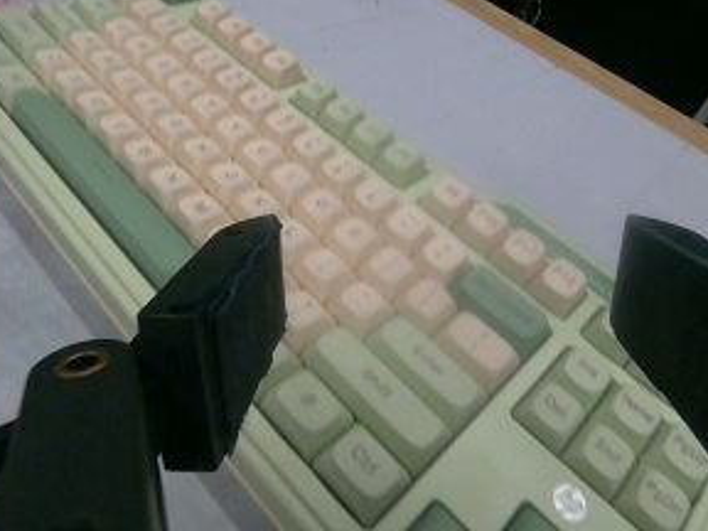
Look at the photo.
<question>Check whether the Ctrl key seen at (x=360, y=468) measures more than 0.7 centimeters from side to side.</question>
<answer>Yes.</answer>
<question>How distant is the Ctrl key seen at (x=360, y=468) from the keyboard seen at (x=456, y=411), in cm? Just the number.</question>
<answer>3.4</answer>
